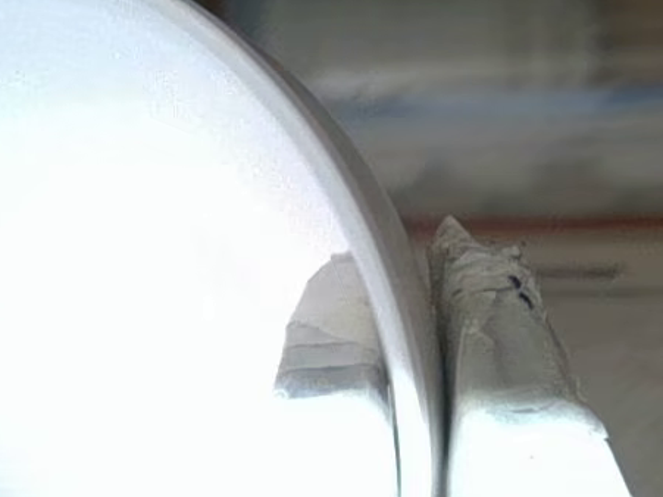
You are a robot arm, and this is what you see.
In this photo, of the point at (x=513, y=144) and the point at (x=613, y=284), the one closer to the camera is the point at (x=513, y=144).
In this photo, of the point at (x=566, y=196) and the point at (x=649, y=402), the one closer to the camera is the point at (x=566, y=196).
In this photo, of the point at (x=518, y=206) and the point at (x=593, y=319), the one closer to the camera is the point at (x=518, y=206).
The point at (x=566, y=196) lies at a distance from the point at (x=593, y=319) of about 15 cm.
